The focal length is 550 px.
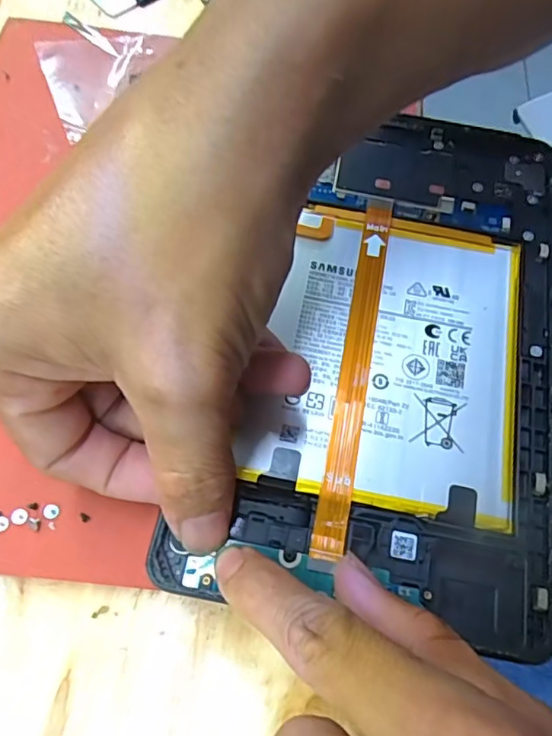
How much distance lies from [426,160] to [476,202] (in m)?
0.029

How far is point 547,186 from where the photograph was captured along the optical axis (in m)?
0.234

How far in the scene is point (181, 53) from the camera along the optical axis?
0.124 metres

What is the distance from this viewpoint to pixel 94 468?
0.158 metres

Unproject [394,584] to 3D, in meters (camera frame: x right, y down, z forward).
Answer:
(0.036, 0.067, 0.164)

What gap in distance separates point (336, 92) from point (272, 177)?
1.02 inches

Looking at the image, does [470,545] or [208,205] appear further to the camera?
[470,545]

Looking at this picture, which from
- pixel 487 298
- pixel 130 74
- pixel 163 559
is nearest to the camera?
pixel 163 559

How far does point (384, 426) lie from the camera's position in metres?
0.186

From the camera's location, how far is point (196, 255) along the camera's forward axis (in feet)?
0.386

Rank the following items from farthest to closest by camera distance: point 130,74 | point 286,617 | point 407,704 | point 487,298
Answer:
point 130,74, point 487,298, point 286,617, point 407,704

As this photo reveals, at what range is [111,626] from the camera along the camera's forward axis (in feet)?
0.542

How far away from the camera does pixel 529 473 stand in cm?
18.0

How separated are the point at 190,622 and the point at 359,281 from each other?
13.3cm

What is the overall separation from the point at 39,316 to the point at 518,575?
15.5 cm

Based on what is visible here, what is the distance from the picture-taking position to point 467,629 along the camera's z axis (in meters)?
0.159

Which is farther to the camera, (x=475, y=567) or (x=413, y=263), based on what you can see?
(x=413, y=263)

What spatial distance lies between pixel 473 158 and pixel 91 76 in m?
0.172

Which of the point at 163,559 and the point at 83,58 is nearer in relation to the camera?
the point at 163,559

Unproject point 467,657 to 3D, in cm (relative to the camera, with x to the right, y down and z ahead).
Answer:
(4.8, 7.3, 13.3)

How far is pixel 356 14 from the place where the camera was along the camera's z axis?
123mm

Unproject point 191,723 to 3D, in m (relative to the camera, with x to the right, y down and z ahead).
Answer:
(-0.025, 0.104, 0.155)

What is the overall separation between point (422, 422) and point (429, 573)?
0.050 metres
